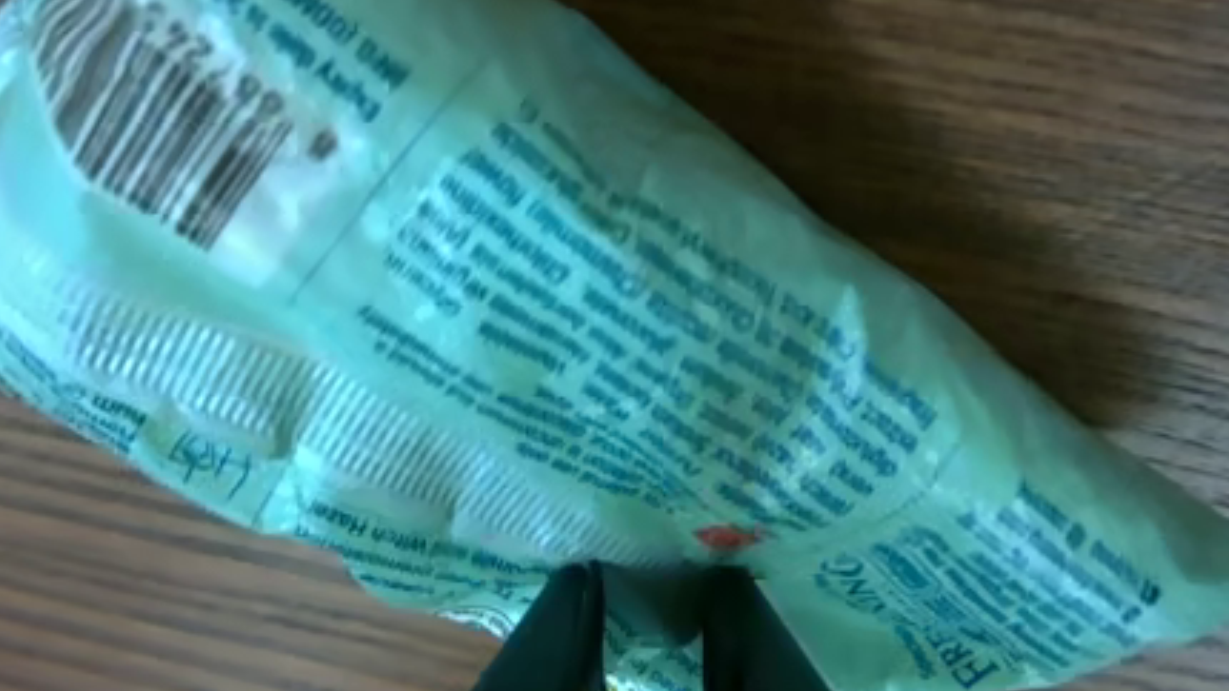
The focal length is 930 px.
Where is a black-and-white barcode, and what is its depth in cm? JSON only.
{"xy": [170, 124], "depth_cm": 6.7}
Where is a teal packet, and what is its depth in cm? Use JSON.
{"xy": [372, 261], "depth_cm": 7.1}
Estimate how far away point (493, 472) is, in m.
0.083
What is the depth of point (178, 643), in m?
0.151
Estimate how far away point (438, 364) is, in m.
0.075
